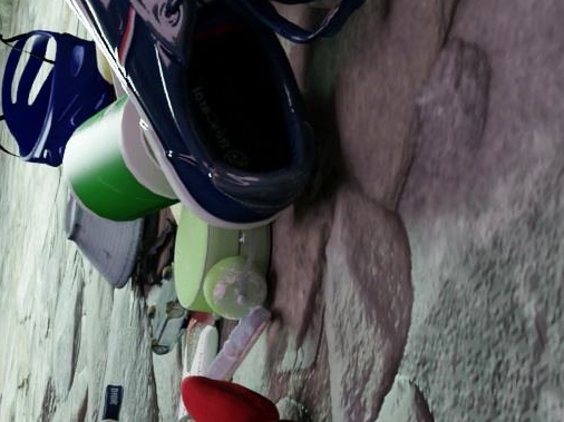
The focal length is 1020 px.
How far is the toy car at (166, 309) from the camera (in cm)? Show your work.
Edges: (165, 276), (170, 351)
Physical size ≈ 5.7 cm
Size in pixels = √((170 − 165)² + (351 − 276)²) = 75 px
Depth = focal length × physical size / size in pixels = 1020 × 5.7 / 75 = 77.5 cm
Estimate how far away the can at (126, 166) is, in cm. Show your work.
Edges: (90, 117), (138, 219)
Physical size ≈ 8.3 cm
Size in pixels = √((138 − 90)² + (219 − 117)²) = 113 px
Depth = focal length × physical size / size in pixels = 1020 × 8.3 / 113 = 74.9 cm
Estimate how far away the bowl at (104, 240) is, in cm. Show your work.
Edges: (64, 221), (139, 249)
Physical size ≈ 7.6 cm
Size in pixels = √((139 − 64)² + (249 − 221)²) = 80 px
Depth = focal length × physical size / size in pixels = 1020 × 7.6 / 80 = 96.9 cm
